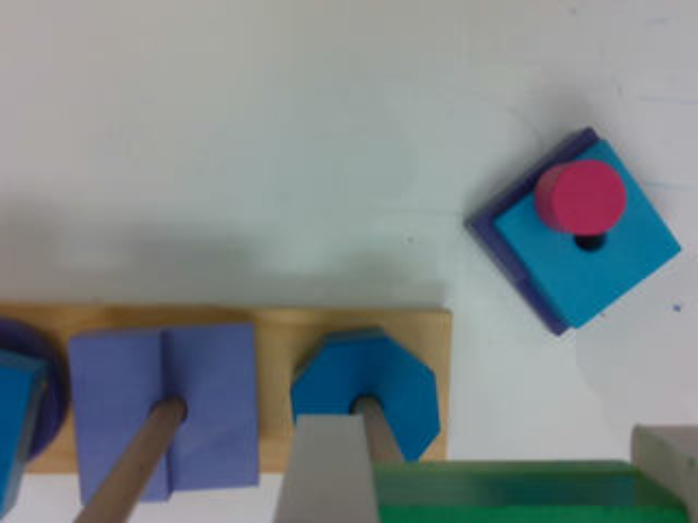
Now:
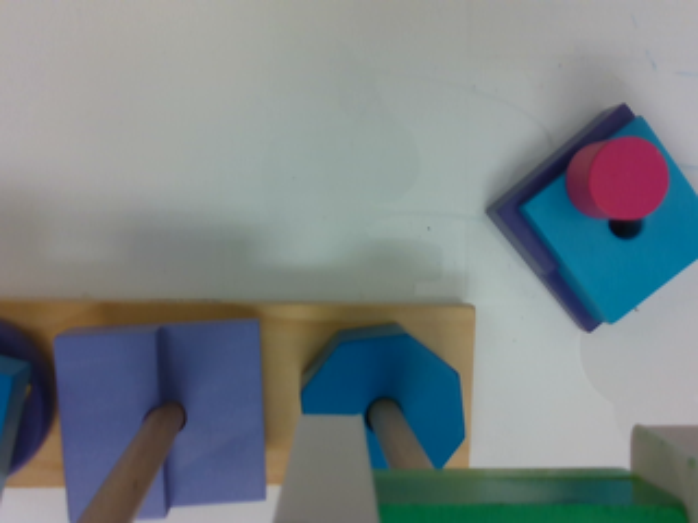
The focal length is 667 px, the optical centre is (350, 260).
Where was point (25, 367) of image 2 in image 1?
[42, 365]
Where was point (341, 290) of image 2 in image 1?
[330, 296]
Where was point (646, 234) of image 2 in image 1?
[609, 247]
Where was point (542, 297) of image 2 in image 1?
[515, 303]
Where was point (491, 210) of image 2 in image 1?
[468, 223]
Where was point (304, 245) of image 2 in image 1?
[296, 254]
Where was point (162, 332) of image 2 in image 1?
[166, 334]
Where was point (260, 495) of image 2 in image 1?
[254, 482]
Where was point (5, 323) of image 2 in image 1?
[24, 325]
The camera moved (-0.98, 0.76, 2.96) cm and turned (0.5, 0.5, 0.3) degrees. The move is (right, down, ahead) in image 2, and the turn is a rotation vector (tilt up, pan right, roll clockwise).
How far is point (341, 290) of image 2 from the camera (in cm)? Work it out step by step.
In image 1: (330, 296)
Lens distortion: small
Corrected for the turn = (330, 296) rotated by (-0.5, -0.5, -0.3) degrees = (324, 302)
Parallax in x = 324 - 341 = -17 px
Pixels from centre = 324 - 350 = -26 px
Depth = (focal length * move right - pixels from centre * move ahead) / parallax = (667 * (-0.98) - (-26) * 2.96) / (-17) = (-653.66 - (-76.96)) / (-17) = -576.7 / (-17) = 33.9 cm
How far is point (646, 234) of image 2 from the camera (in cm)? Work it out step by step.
In image 1: (609, 247)
Lens distortion: small
Corrected for the turn = (609, 247) rotated by (-0.5, -0.5, -0.3) degrees = (602, 252)
Parallax in x = 602 - 646 = -44 px
Pixels from centre = 602 - 350 = 252 px
Depth = (focal length * move right - pixels from centre * move ahead) / parallax = (667 * (-0.98) - 252 * 2.96) / (-44) = (-653.66 - 745.92) / (-44) = -1399.58 / (-44) = 31.8 cm
